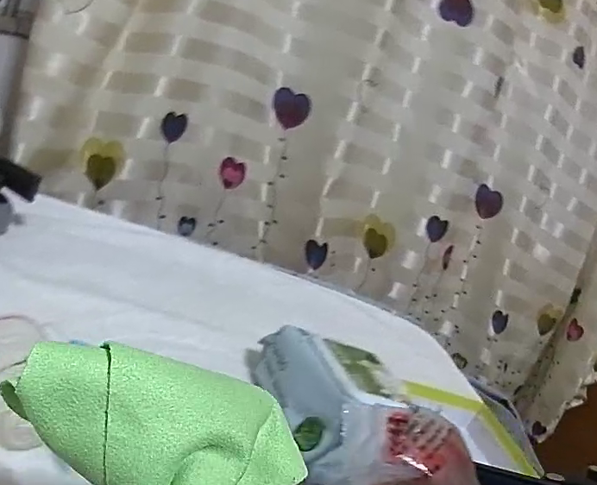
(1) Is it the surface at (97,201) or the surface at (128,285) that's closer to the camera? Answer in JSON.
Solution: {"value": "surface at (128,285)"}
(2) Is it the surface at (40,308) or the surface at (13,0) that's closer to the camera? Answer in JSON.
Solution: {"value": "surface at (40,308)"}
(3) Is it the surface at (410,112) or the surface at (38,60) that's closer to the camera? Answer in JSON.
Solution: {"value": "surface at (38,60)"}
